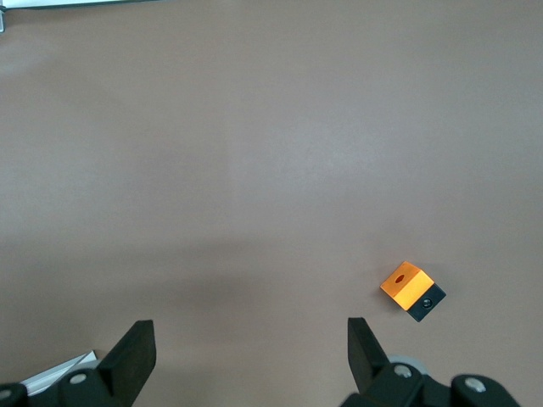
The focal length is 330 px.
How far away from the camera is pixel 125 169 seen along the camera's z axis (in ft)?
2.100

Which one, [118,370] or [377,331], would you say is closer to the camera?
[118,370]

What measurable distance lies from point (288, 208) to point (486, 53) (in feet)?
1.580

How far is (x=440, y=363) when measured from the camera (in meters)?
0.656

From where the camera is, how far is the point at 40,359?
659 mm

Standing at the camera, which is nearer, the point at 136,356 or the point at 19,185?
the point at 136,356

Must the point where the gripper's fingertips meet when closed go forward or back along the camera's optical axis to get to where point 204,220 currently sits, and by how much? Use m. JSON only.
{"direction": "forward", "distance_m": 0.480}

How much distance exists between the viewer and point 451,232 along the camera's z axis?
641 millimetres

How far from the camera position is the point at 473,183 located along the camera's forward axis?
0.636 m

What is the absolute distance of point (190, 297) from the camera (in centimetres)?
65.2

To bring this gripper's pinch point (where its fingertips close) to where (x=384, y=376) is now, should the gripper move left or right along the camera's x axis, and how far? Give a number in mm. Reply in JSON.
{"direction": "right", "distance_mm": 46}

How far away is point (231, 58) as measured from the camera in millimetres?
627

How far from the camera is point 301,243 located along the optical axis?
645mm

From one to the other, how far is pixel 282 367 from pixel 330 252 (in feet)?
0.833

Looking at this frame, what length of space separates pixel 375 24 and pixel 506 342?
2.226 ft

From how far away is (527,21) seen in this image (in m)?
0.618

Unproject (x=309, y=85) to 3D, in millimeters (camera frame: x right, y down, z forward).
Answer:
(68, -230, 628)

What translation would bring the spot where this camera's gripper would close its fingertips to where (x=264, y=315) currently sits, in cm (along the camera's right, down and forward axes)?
(-0.8, 16.0, 48.9)

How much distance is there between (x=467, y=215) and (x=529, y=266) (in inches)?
6.36

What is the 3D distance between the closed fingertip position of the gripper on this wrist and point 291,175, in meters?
0.491

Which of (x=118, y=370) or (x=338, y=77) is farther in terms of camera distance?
(x=338, y=77)

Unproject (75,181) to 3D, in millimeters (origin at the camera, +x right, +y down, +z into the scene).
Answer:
(-389, -47, 642)

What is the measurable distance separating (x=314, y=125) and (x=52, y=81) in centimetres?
51.6

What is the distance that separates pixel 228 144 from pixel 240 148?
0.080 ft

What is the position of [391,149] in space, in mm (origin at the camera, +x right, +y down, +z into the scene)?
(228, -107, 634)
